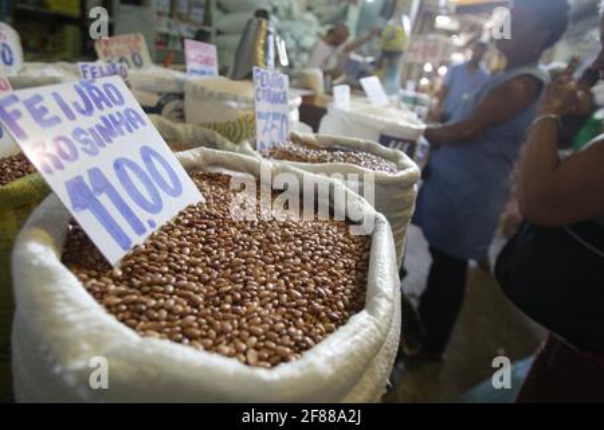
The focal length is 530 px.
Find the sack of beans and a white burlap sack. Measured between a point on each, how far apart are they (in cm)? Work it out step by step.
Sack of beans: at (211, 301), depth ≈ 78.6 cm
White burlap sack: at (181, 367), depth ≈ 60.3 cm
Offset across the image ≈ 4.5 cm
Depth offset = 78.6 − 60.3 = 18.3 cm
Distance = √(offset across the image² + depth offset²) = √(4.5² + 18.3²) = 18.8 cm
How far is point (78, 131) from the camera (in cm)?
80.5
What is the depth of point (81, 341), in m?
0.615
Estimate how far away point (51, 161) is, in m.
0.742
